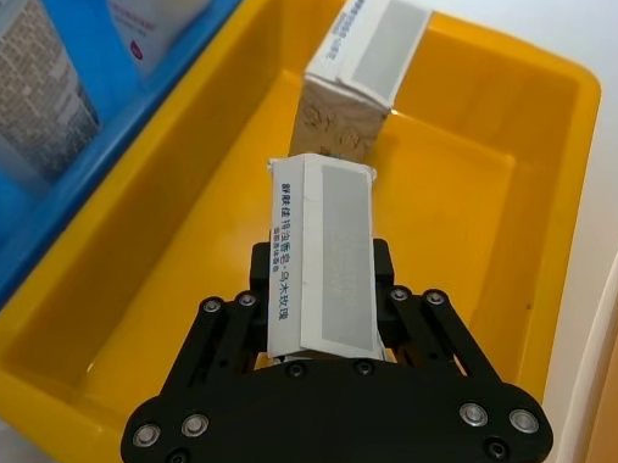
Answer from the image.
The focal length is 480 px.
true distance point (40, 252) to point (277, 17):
17.5 centimeters
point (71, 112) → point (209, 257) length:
9.5 centimeters
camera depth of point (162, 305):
23.7 centimeters
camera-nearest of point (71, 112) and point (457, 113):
point (71, 112)
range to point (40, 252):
17.5 centimeters
